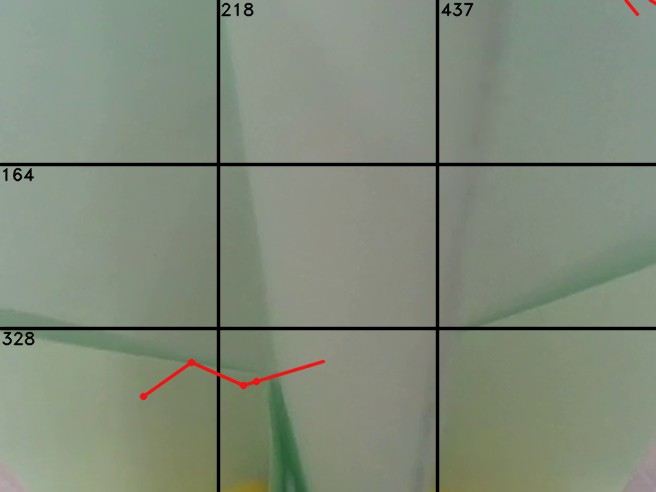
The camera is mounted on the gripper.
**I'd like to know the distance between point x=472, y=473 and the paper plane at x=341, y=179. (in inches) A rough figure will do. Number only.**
2

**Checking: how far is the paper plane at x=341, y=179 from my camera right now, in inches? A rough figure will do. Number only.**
4

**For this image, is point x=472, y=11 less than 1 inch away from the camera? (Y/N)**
N.

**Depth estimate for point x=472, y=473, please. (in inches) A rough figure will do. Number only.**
4

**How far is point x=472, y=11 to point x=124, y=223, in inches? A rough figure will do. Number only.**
2

